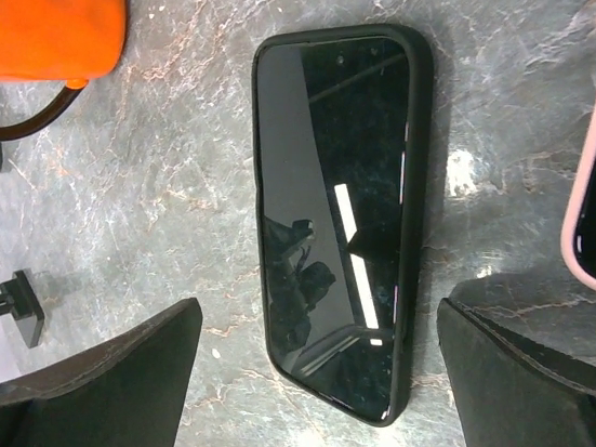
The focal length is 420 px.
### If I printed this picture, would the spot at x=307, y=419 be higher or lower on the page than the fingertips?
lower

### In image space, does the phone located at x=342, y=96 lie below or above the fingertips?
above

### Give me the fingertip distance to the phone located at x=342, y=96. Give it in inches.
2.9

